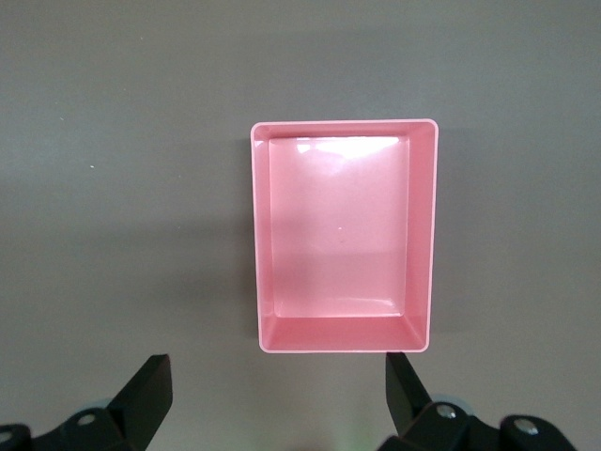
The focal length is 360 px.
**Question:** For alignment with the pink bin near (345, 188), is a left correction of the hand required?
**Answer:** No

**Question:** Figure out if the end effector must move up or down in its own image frame to point at the pink bin near (345, 188). Use a full sentence.
**Answer:** Judging by the wrist camera, the tool tip reaches alignment with the pink bin near (345, 188) by moving up.

**Question:** Going 57 cm along the direction the fingers point: short of the pink bin near (345, 188) still?
**Answer:** No

